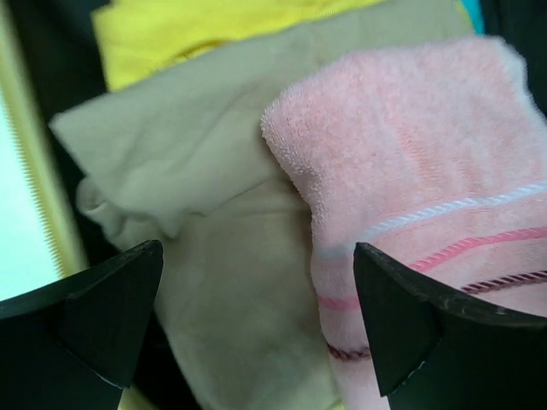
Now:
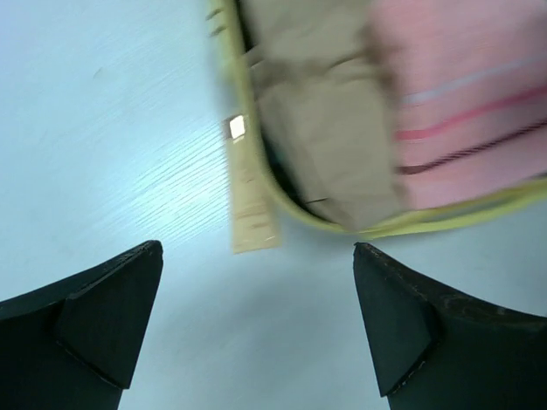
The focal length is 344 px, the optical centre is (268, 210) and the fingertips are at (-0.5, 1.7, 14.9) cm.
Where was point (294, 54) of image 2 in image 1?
[155, 201]
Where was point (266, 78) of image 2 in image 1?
[121, 226]
